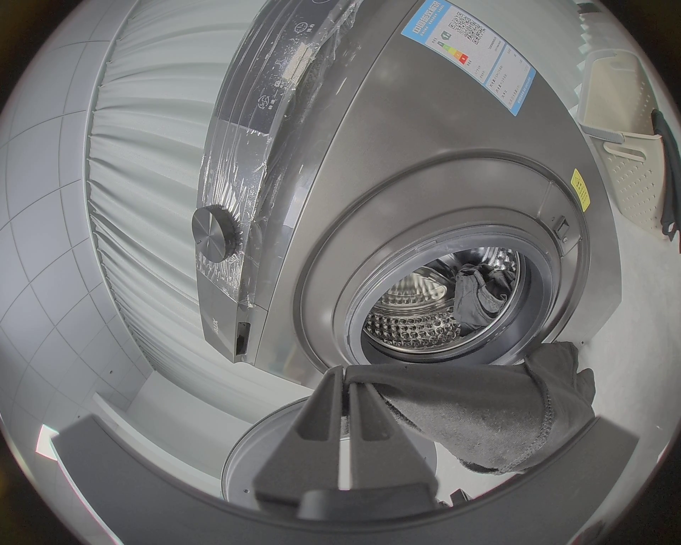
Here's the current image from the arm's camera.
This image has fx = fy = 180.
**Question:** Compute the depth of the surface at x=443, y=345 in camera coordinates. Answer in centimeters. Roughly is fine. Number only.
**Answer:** 38

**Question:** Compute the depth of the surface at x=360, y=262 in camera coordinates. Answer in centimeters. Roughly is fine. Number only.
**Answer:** 19

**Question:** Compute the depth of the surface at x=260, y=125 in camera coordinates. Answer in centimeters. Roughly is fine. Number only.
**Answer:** 11

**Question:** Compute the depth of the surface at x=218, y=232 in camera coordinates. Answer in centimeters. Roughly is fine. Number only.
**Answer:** 15

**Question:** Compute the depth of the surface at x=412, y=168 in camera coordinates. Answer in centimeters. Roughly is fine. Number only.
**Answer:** 13

